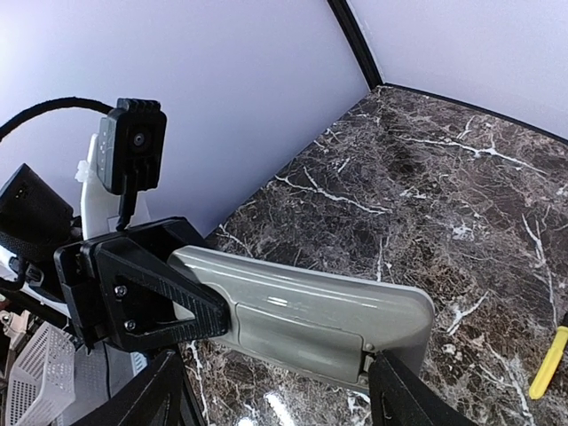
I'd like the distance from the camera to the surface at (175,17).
46.4 centimeters.
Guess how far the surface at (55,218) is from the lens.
19.0 centimeters.
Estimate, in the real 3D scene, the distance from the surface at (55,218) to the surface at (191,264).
13.6 centimeters.
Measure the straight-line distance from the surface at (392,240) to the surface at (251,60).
44.3 centimeters.
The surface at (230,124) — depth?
61.2 centimeters.
